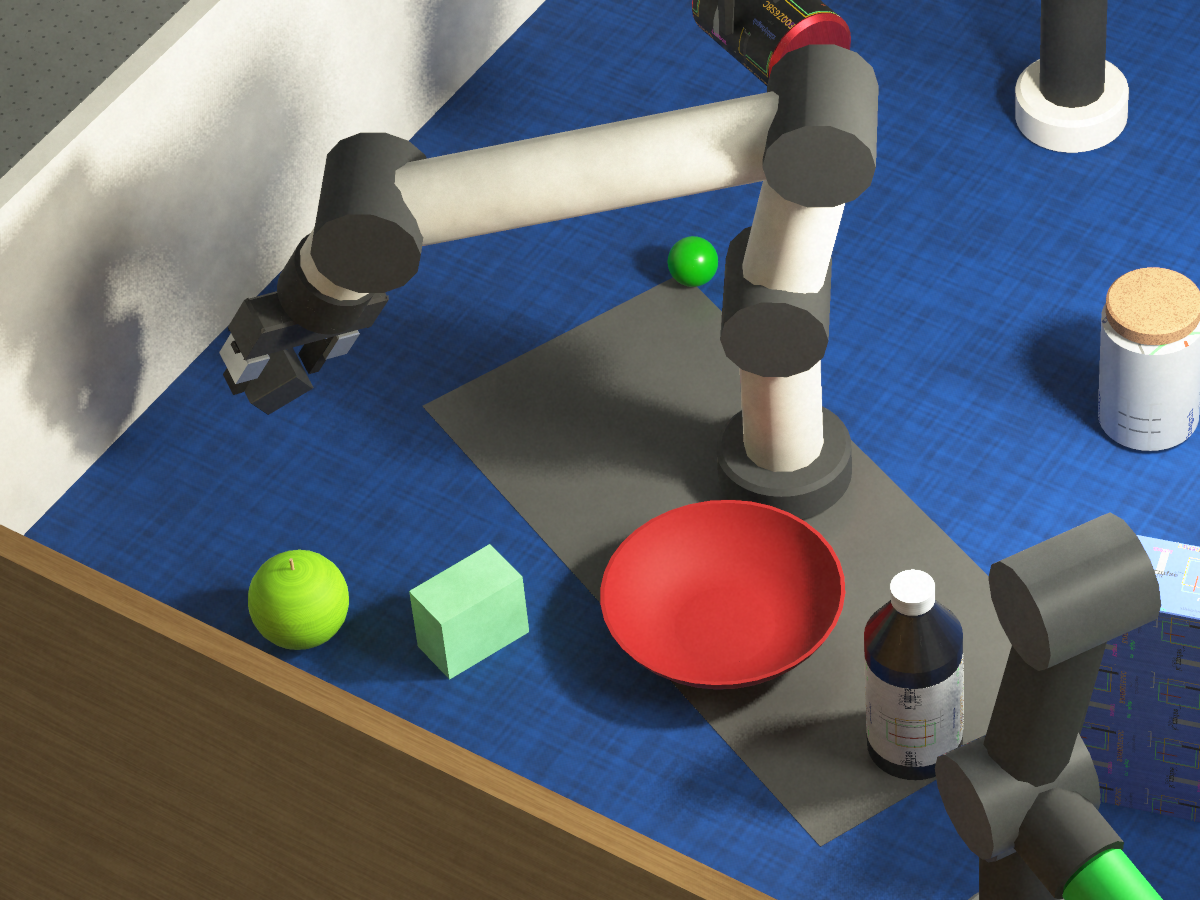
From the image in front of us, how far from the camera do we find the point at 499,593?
284.2 cm

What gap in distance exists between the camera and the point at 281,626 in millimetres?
2853

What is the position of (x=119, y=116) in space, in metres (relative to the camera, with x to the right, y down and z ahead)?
(-0.351, -0.244, 2.893)

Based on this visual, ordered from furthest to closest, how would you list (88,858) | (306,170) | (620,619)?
(306,170) → (620,619) → (88,858)

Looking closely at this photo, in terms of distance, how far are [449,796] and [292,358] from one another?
71.6cm

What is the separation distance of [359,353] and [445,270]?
110mm

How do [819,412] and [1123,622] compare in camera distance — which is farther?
[819,412]

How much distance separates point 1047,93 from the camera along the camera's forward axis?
3.190 metres

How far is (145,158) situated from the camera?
2.943 meters

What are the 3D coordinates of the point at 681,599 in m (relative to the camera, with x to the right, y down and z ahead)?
(0.060, 0.109, 2.897)

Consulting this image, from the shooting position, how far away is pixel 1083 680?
7.619 ft

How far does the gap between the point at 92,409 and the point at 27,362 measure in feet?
0.361

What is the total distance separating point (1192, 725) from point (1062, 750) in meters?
0.328

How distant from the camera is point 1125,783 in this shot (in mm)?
2726

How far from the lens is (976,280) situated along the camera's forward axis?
311.0 centimetres

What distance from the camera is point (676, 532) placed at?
2.910 metres

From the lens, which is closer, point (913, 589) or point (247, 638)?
point (913, 589)

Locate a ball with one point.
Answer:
(692,261)

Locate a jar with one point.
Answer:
(1150, 359)
